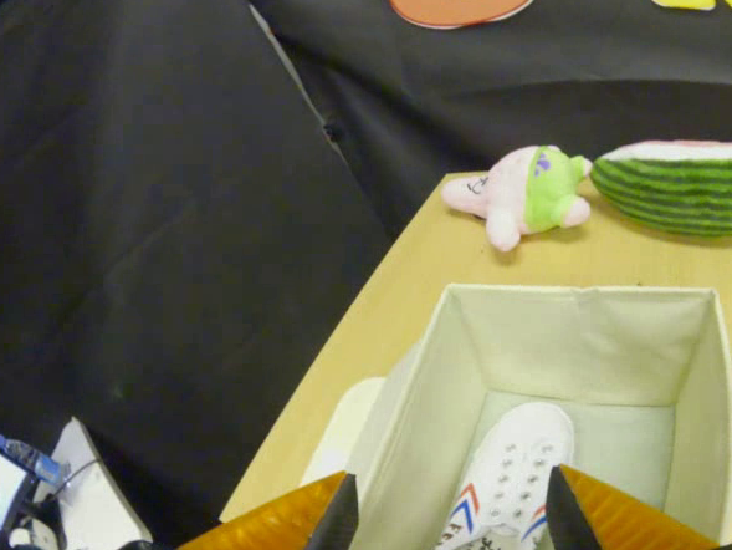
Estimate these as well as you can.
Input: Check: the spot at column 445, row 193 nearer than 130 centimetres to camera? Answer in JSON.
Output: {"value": true}
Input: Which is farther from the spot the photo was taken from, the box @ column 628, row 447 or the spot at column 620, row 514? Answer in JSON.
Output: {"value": "box @ column 628, row 447"}
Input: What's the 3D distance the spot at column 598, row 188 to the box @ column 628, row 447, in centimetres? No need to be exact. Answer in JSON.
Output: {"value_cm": 42}
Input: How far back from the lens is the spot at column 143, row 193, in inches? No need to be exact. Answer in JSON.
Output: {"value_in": 26}
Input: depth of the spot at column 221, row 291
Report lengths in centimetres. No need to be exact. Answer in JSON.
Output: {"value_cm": 82}
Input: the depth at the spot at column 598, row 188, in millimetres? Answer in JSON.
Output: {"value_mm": 503}
